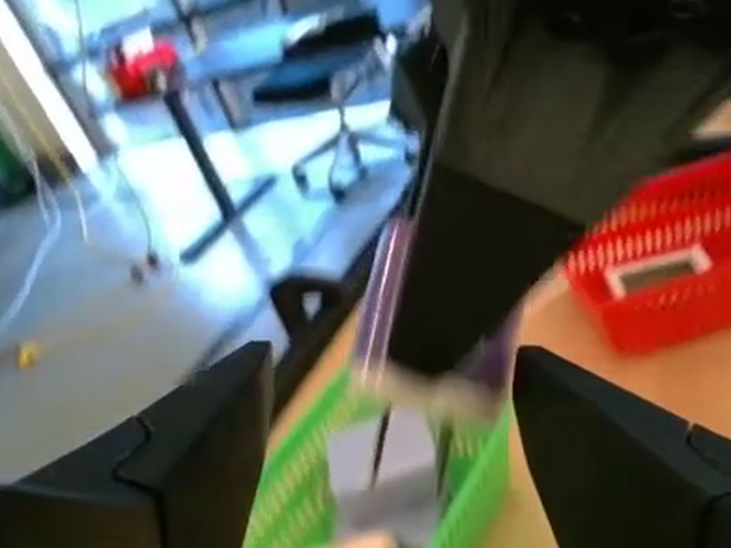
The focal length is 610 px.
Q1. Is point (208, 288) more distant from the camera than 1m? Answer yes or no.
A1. Yes.

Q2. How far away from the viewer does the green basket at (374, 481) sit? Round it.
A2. 0.3m.

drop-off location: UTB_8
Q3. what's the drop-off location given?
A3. UTB_8

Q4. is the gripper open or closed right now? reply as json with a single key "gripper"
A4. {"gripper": "open"}

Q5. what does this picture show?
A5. a blurry view from a gripper over a tabletop with green and red baskets, with a room floor and a wheeled chair in the background.

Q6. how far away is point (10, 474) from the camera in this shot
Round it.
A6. 1.9m.

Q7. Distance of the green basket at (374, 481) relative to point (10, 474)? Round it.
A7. 2.0m.

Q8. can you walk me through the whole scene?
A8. the view is blurry and tilted, with two dark gripper fingers at the bottom and a large dark object in the middle hanging over a green basket that has a whitish-grey boxy item in it. a red basket with a pale label sits on the tan tabletop to the right. past the table edge there's a shiny floor with cables, a wheeled chair and another table.

